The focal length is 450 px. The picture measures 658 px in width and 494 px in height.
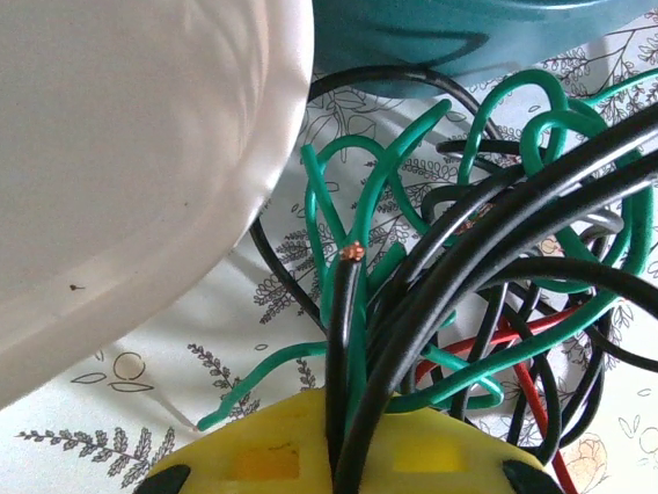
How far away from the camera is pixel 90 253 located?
4.52 inches

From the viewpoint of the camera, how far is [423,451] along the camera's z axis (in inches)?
2.82

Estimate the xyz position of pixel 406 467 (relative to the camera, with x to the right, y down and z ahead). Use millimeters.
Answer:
(13, 36, 73)

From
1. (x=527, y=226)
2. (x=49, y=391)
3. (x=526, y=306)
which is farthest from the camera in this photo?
(x=526, y=306)

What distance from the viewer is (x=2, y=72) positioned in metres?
0.116

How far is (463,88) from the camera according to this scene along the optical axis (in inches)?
5.15

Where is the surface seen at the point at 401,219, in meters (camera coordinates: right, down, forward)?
(0.022, -0.008, 0.134)

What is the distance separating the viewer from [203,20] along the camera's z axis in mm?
120

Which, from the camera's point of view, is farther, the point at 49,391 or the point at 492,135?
the point at 492,135

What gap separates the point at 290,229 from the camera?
127mm

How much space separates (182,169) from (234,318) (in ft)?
0.138

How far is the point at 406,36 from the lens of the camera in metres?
0.101

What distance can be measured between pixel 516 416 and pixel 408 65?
10.5 cm

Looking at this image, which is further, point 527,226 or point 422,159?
point 422,159

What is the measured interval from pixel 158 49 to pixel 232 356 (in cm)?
8.5

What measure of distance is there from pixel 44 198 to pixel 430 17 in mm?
101

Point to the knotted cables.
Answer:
(484, 259)

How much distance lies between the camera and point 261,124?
2.47 inches
